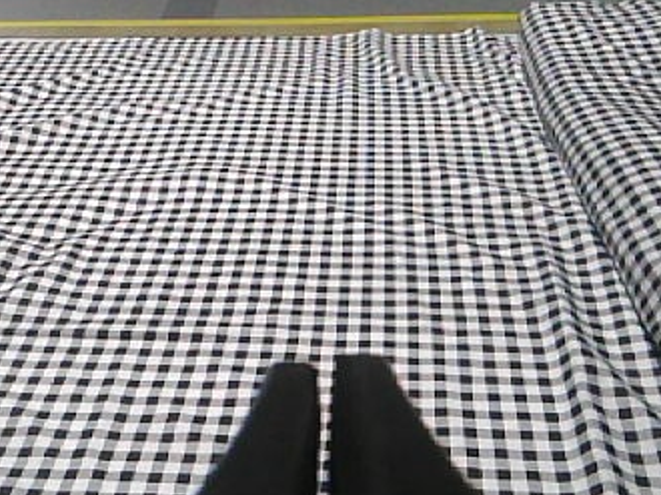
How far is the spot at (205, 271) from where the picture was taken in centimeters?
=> 94
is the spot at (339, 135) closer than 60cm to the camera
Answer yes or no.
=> no
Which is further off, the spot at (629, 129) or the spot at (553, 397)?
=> spot at (629, 129)
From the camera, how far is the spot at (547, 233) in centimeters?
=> 99
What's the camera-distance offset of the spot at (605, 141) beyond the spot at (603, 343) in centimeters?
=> 20
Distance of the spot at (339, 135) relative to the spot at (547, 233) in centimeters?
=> 30
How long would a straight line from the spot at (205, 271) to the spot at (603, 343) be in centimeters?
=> 37
